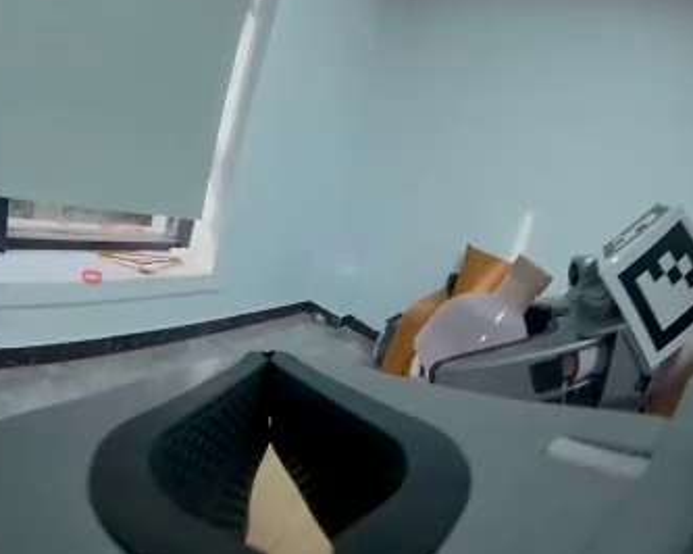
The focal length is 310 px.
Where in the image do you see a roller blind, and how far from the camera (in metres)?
(17, 19), 0.425 metres

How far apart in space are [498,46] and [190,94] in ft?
6.013

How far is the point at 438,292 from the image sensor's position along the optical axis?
1807mm

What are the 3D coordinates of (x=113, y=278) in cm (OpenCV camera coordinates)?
(-90.8, 4.8, 103.5)

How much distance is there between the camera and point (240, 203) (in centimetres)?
141.9

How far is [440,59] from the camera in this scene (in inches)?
68.52

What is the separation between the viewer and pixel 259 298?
6.076 ft

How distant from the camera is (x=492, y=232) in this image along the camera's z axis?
180.7 cm

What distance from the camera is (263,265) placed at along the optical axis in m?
1.751

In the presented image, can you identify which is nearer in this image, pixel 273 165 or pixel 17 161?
pixel 17 161

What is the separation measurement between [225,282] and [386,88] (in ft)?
5.469

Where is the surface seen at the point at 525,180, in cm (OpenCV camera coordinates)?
(103.2, -49.2, 167.5)

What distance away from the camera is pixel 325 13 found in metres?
1.338

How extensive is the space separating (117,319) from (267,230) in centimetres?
88.2

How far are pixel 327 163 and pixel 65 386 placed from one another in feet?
5.790

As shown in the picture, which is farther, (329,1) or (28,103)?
(329,1)

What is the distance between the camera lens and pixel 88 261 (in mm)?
1034

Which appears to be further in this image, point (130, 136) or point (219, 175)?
point (219, 175)
